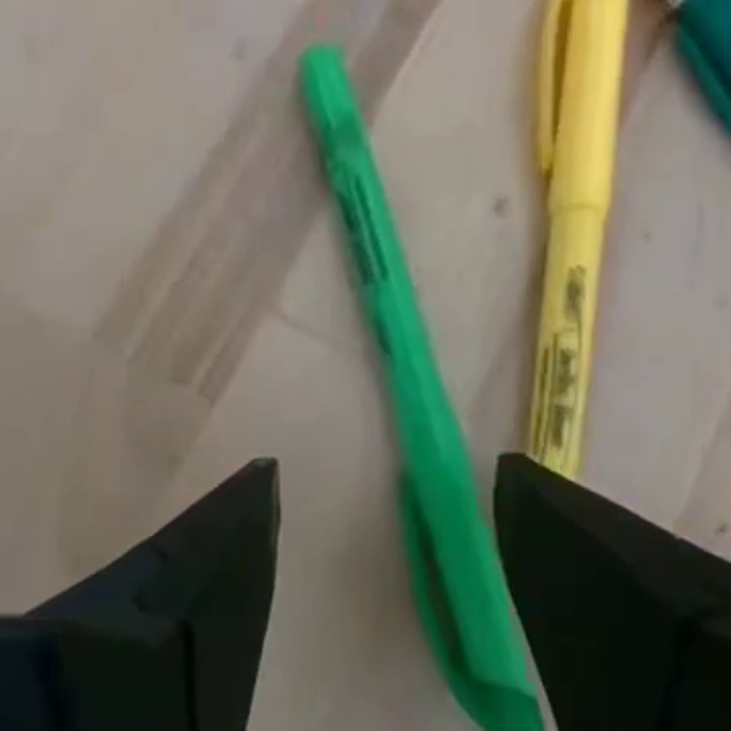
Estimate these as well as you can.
How do I reposition the tool tip sideways and up or down so it's aimed at the green marker at pixel (401, 396) in cm?
=> 0.5 cm to the right, 0.7 cm up
